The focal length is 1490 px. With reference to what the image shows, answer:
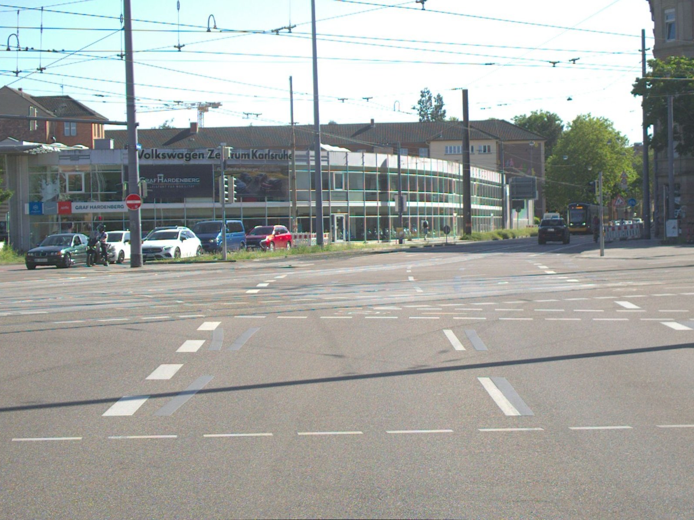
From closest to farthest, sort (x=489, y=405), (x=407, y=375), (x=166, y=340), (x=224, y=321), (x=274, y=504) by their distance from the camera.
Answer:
(x=274, y=504)
(x=489, y=405)
(x=407, y=375)
(x=166, y=340)
(x=224, y=321)

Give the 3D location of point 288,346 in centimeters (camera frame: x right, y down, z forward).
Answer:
(-74, 109, 1888)

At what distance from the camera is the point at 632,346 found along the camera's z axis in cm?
1878

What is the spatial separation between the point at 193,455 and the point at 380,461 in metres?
1.34

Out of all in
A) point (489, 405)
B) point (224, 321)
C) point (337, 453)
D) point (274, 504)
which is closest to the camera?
point (274, 504)

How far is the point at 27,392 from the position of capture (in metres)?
14.1

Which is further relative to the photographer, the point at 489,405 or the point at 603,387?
the point at 603,387

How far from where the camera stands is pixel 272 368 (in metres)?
16.4

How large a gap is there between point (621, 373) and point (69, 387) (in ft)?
18.8

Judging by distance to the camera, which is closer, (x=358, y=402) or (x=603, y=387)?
(x=358, y=402)

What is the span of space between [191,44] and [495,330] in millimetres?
14678

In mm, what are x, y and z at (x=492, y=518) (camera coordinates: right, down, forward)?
(771, 1368, 7904)

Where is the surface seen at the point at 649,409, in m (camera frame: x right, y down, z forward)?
(2.62, 1.29, 12.90)

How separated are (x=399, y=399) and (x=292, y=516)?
218 inches

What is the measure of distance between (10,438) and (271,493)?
3.10 metres

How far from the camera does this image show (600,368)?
1625 cm

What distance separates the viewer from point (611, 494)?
28.8ft

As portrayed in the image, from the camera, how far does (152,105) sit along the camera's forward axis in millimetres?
55138

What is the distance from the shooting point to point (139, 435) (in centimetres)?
1119

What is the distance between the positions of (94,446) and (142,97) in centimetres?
4534

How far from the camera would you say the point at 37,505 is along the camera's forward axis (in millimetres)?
8340

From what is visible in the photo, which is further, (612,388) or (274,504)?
(612,388)

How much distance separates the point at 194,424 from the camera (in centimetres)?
1180
